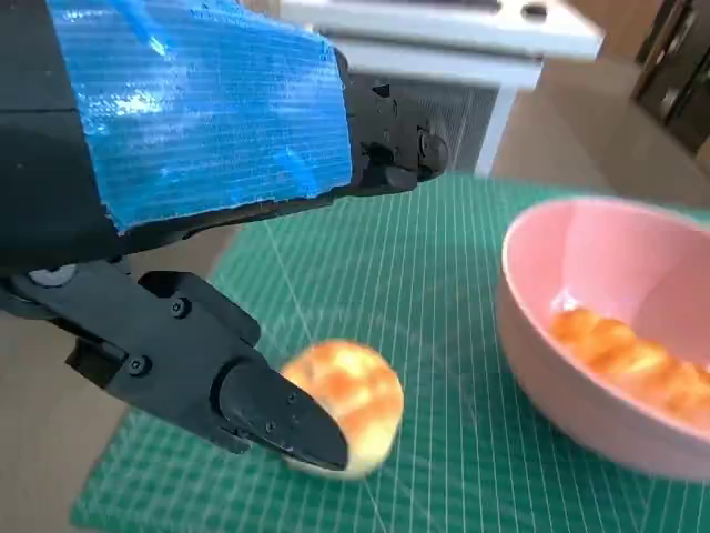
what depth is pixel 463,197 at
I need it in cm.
It's roughly 46.6cm from the lens.
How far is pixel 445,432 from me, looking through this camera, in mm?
Estimated at 264mm.
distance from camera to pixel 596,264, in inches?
Somewhere near 12.2in.
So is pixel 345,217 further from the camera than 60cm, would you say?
no
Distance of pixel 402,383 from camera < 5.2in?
no
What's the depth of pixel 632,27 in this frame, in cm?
Around 257.2cm.
